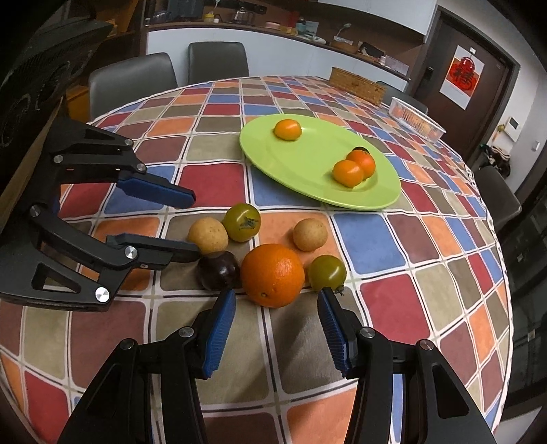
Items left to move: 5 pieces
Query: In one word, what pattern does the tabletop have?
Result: Checked
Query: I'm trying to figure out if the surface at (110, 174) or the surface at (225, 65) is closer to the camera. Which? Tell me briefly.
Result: The surface at (110, 174).
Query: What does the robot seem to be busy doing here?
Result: Picking up fruit
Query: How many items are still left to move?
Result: 5 pieces
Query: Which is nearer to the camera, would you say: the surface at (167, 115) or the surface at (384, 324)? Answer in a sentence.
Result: The surface at (384, 324) sits closer.
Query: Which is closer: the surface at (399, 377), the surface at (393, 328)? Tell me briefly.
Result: The surface at (399, 377), by the look of it.
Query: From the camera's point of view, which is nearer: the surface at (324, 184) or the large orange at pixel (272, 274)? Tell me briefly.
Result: The large orange at pixel (272, 274), it seems.
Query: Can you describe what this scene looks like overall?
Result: A table with a colourful checked top holds a cluster of small round fruits and a green plate with a few orange fruits on it. Black robotic grippers reach in from the left and from the bottom edge. Grey chairs, a counter and a dark door with a picture on it are in the background.
